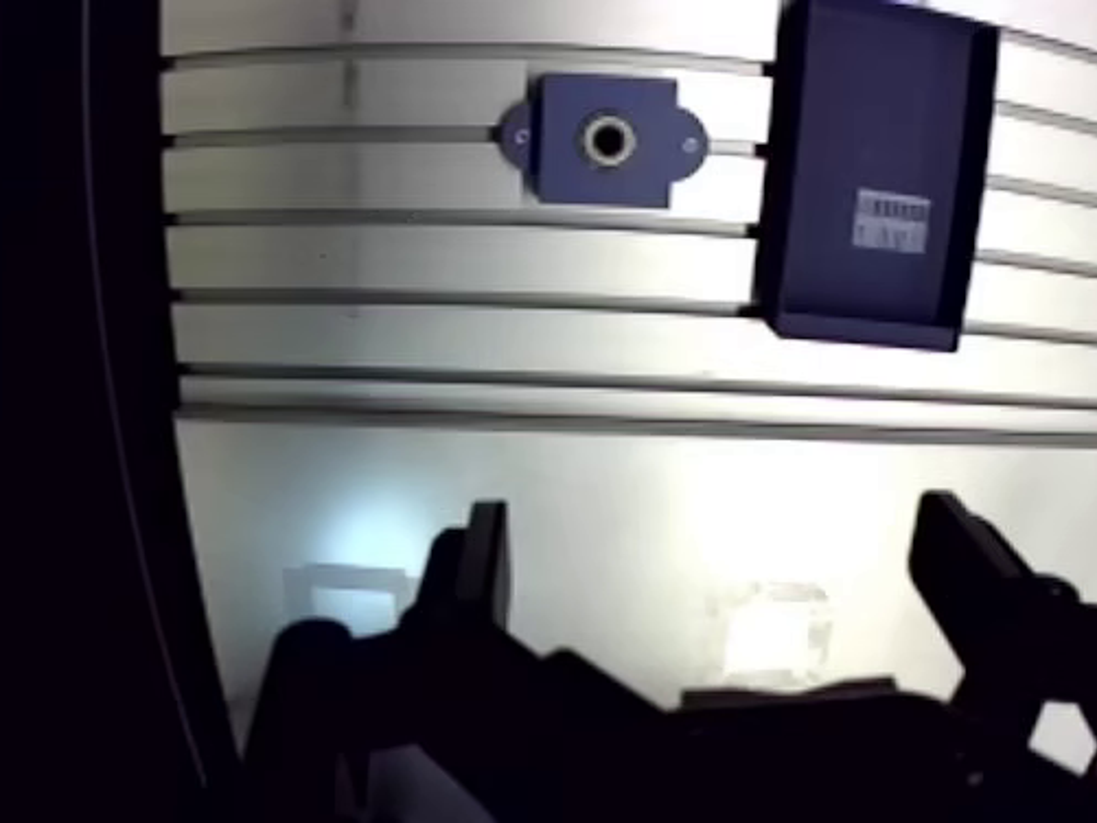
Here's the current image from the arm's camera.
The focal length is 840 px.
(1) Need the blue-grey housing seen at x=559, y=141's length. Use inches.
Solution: 4.9 inches.
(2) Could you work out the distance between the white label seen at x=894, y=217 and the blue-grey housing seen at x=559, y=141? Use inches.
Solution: 8.3 inches.
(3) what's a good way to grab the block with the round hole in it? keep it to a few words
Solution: grip it by its opposite flat sides
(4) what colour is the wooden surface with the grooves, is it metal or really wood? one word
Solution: metal
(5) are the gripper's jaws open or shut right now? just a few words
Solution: open, holding nothing
